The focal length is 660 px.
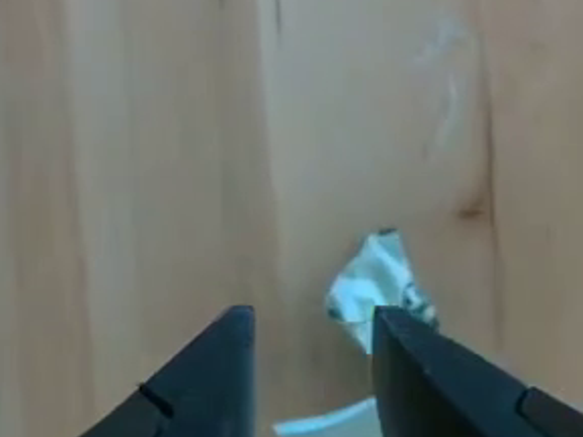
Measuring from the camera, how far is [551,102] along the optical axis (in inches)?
5.23

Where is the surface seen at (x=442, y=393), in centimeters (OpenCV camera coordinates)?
(1.8, 2.1, 7.8)

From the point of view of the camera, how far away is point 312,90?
0.458ft

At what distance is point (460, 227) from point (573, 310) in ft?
0.089

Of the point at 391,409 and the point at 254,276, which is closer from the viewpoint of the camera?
the point at 391,409

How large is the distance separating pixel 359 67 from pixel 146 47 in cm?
4.7

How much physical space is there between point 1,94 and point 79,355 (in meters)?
0.063

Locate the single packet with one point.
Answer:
[381, 298]

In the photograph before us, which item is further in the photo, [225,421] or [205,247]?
[205,247]

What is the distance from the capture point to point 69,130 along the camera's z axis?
14.7 cm

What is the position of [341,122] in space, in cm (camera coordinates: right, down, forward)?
(1.0, -2.0, 13.9)

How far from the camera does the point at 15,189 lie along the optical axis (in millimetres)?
149

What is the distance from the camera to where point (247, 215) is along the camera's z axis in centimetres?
14.1

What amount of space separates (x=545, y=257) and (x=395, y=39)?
0.054 m

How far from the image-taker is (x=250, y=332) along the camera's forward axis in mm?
96

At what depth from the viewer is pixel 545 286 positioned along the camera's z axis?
0.132 metres

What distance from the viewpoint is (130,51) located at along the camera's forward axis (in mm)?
146
